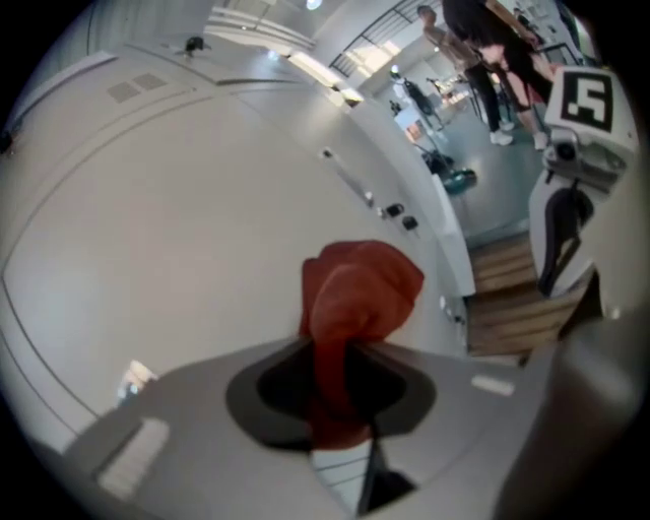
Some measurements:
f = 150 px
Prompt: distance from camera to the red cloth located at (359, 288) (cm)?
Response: Maybe 10.5 centimetres.

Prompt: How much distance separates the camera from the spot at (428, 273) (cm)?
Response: 31.5 centimetres.

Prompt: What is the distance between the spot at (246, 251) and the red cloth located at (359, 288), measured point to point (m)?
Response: The distance is about 0.082 metres.

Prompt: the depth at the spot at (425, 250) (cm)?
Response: 34.2 centimetres, roughly.

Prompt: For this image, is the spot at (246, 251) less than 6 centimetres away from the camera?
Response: nope

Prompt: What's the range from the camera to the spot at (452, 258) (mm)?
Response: Estimated at 529 millimetres.

